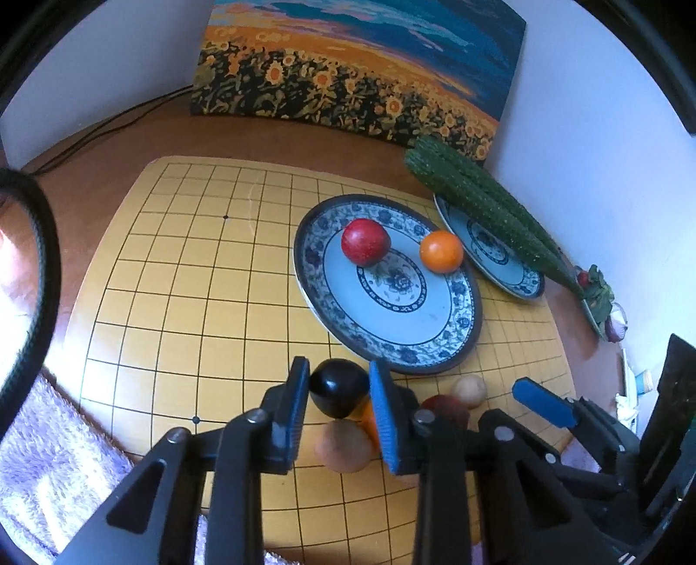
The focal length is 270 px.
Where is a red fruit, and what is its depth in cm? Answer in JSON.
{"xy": [366, 242], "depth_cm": 16.6}
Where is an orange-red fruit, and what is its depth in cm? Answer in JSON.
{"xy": [440, 248], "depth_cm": 18.8}
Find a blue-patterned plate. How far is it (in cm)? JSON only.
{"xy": [399, 312], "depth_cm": 17.5}
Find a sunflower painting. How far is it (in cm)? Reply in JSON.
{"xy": [397, 71], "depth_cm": 27.1}
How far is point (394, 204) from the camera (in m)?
0.220
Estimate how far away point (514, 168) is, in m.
0.426
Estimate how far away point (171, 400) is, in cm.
10.6
